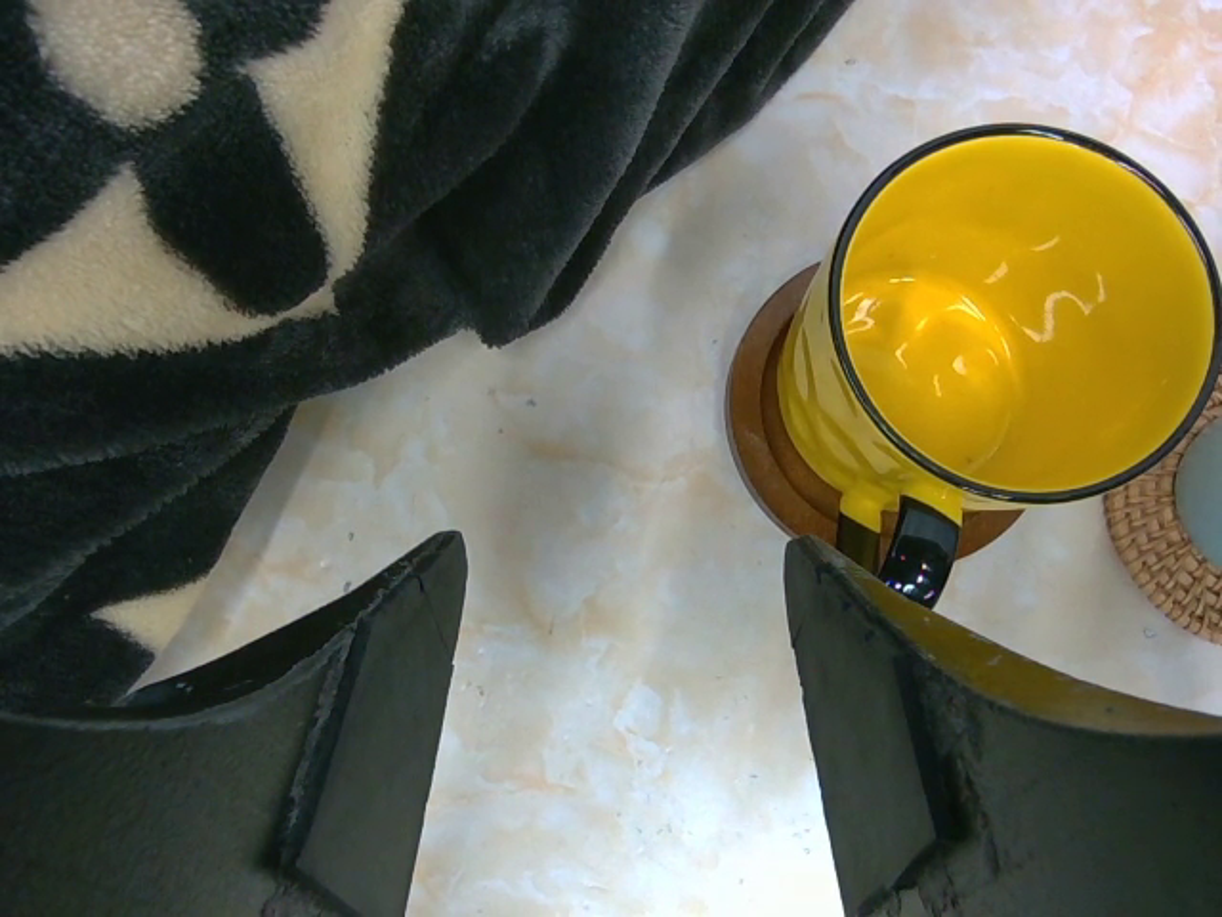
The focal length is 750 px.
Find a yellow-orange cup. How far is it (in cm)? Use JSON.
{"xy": [1003, 339], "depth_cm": 24.0}
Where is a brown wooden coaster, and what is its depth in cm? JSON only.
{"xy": [799, 501], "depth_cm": 24.5}
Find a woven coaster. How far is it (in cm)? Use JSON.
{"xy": [1165, 562], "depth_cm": 24.6}
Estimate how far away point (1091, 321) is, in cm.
19.9
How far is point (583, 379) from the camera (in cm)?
26.1
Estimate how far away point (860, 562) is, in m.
0.216
